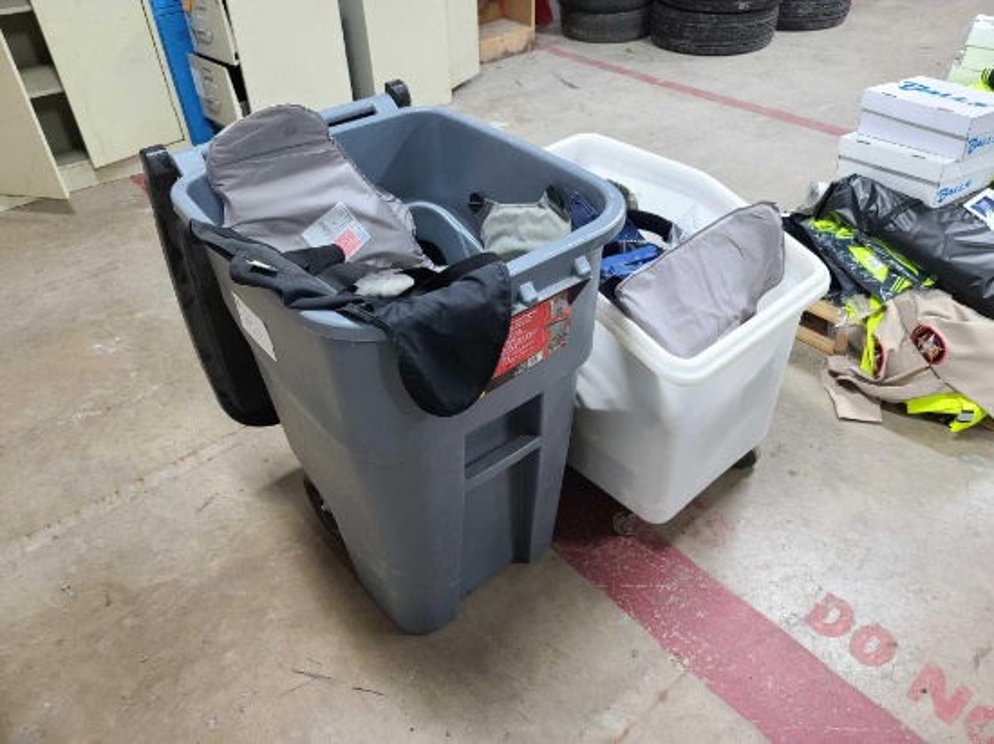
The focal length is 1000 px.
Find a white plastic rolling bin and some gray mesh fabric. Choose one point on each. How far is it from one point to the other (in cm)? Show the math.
White plastic rolling bin: at (660, 390), depth: about 175.8 cm
Gray mesh fabric: at (306, 190), depth: about 182.7 cm
Difference in the image plane: about 73.3 cm
Depth difference = 182.7 - 175.8 = 6.9 cm
Distance = sqrt(difference in the image plane^2 + depth difference^2) = sqrt(73.3^2 + 6.9^2) = 73.6 cm
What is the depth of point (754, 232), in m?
1.851
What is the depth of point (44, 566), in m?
2.075
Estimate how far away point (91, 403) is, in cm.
248.5
